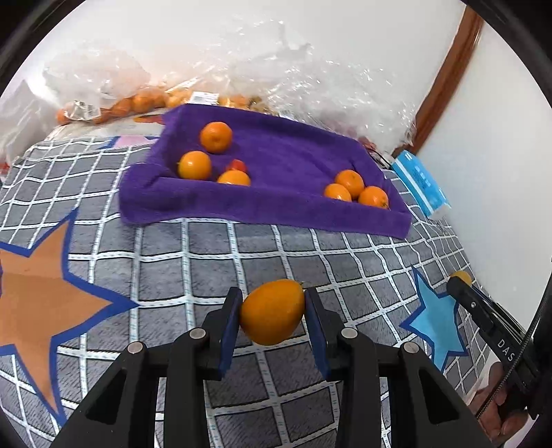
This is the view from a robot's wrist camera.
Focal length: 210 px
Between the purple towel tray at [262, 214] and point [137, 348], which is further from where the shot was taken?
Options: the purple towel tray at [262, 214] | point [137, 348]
the purple towel tray at [262, 214]
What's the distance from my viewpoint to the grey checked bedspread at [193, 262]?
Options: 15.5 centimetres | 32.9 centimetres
15.5 centimetres
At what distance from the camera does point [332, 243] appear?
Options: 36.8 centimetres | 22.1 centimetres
22.1 centimetres
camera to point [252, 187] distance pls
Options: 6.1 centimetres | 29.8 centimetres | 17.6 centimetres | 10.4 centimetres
17.6 centimetres
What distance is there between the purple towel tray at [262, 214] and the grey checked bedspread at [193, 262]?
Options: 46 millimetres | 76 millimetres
76 millimetres
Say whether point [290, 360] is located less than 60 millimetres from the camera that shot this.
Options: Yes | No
No
